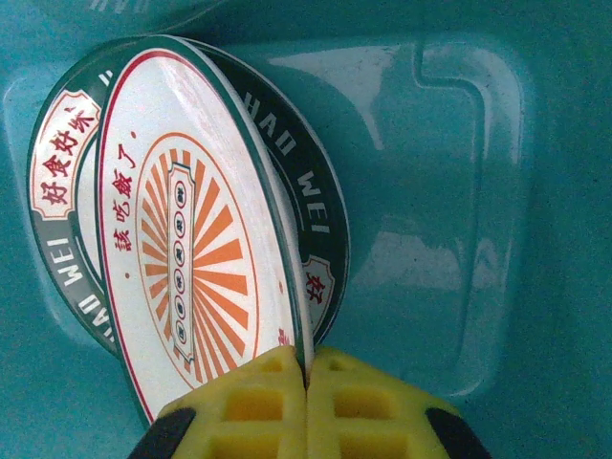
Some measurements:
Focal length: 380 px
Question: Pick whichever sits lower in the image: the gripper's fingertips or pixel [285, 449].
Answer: pixel [285, 449]

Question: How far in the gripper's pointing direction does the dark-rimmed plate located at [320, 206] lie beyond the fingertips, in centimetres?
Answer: 8.0 cm

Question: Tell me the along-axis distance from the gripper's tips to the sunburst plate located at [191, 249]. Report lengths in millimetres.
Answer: 48 mm

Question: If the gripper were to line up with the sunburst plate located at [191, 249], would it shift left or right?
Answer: left

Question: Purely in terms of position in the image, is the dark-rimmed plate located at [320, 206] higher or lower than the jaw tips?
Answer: higher

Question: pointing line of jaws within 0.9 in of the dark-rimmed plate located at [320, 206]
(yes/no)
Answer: yes

